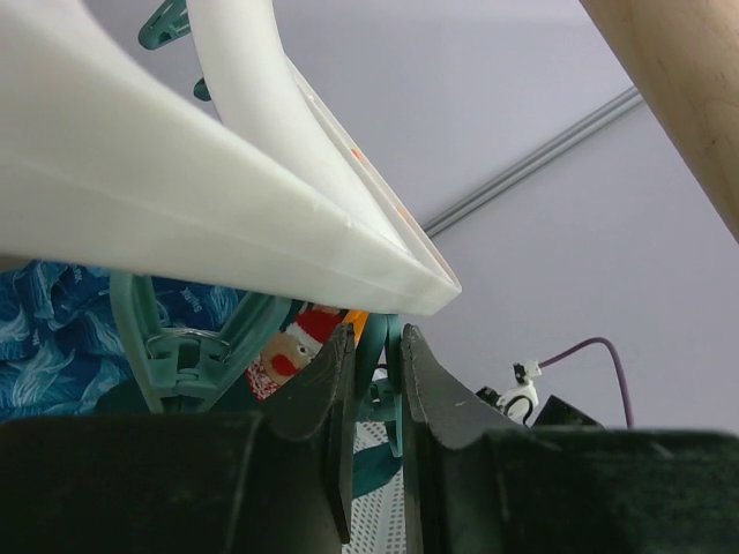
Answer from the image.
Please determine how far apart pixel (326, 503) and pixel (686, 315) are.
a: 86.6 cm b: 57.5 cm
a
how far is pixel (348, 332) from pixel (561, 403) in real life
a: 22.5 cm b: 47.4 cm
b
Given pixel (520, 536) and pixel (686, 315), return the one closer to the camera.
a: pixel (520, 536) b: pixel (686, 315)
a
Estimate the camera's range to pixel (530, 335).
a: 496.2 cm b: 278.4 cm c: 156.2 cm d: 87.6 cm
d
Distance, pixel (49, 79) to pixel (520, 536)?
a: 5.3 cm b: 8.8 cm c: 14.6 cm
a
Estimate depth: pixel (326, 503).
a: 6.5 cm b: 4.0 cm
a
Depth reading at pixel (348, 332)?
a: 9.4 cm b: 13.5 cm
b
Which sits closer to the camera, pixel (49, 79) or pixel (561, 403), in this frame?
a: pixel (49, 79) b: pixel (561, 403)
a
